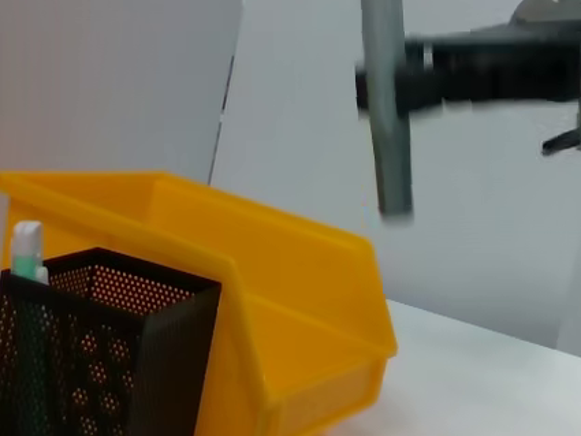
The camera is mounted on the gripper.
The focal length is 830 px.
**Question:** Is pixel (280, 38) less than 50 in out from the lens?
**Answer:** yes

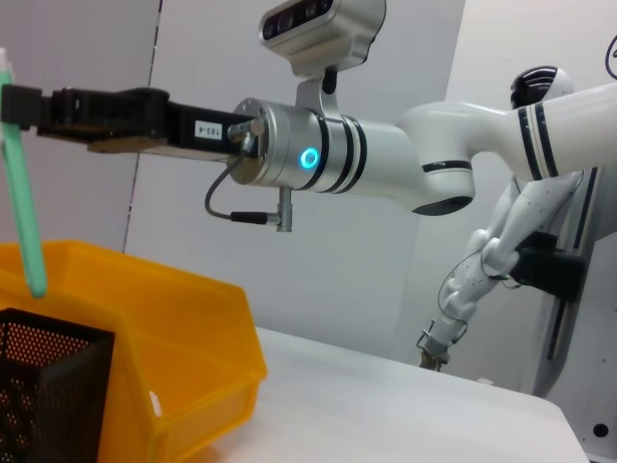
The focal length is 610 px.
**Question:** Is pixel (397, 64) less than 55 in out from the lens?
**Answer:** yes

